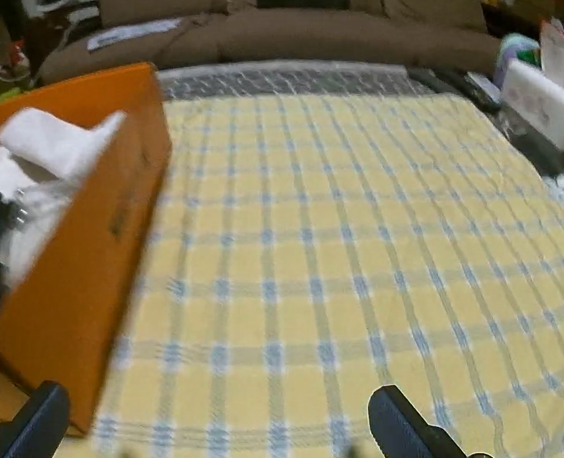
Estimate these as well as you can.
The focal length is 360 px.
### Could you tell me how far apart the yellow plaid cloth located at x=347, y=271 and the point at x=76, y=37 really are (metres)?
Estimated: 1.45 m.

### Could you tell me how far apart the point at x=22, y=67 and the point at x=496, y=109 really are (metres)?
Estimated: 1.41 m.

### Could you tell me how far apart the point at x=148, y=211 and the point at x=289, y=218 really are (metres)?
Estimated: 0.11 m.

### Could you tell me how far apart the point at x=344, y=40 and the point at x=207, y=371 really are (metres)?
Estimated: 1.05 m.

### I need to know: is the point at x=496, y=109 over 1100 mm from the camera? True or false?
false

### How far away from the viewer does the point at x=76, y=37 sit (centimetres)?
Close to 112 cm.

